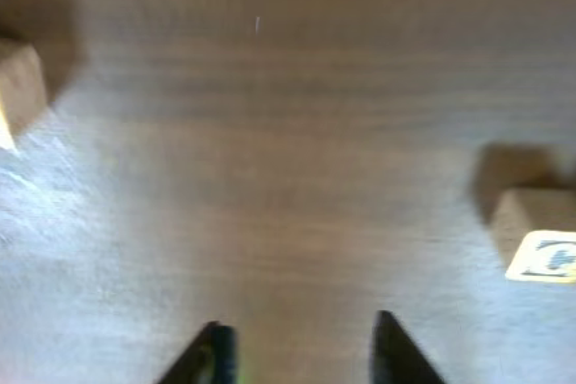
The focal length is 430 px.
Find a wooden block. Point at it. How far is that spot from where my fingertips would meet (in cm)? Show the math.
Where the fingertips would meet: at (283, 344), depth ~ 9.5 cm
Wooden block: at (548, 236), depth ~ 18.8 cm
Forward = object depth - fingertip depth = 18.8 - 9.5 = 9.3 cm
Right of the fingertips ~ 11.7 cm
Down from the fingertips ~ -1.4 cm
Distance = sqrt(forward**2 + right**2 + down**2) = sqrt(9.3**2 + 11.7**2 + (-1.4)**2) = 15.0 cm
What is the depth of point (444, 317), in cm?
26.8
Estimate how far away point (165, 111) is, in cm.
19.9
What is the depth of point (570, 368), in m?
0.291
